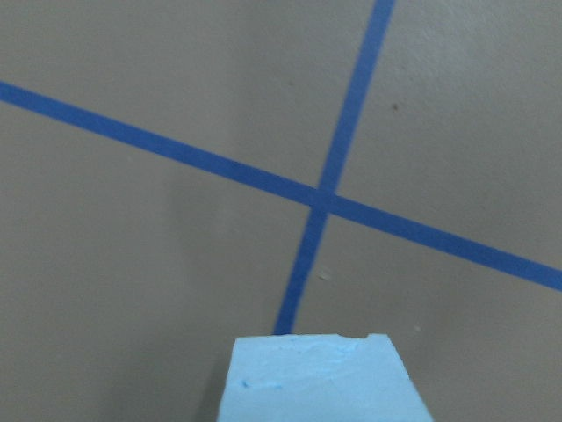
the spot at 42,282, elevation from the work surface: 0 mm.
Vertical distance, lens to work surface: 216 mm.
